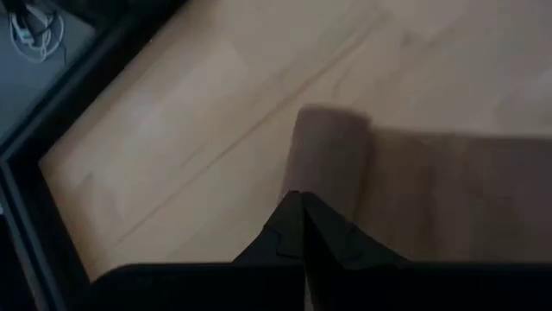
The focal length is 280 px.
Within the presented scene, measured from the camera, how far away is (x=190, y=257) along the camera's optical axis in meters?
0.166

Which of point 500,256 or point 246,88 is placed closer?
point 500,256

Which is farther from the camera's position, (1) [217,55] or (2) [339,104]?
(1) [217,55]

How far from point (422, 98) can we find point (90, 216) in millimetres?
221

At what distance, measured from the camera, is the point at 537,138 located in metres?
0.120

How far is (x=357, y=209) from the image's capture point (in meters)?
0.138

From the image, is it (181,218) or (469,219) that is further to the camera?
(181,218)

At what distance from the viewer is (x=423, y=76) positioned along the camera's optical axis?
136 mm

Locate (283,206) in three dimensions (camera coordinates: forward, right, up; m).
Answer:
(0.091, 0.002, -0.016)

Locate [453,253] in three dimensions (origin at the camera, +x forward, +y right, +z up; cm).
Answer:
(12.5, 7.9, -4.3)

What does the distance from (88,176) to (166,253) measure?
0.277ft

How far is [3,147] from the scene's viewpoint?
20.1 centimetres

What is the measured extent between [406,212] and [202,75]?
0.462ft

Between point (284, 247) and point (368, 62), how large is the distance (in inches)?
4.59

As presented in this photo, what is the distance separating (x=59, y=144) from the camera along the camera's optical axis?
20.9cm

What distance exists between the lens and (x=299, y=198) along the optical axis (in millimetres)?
99

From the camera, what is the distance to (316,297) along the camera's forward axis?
3.18 inches
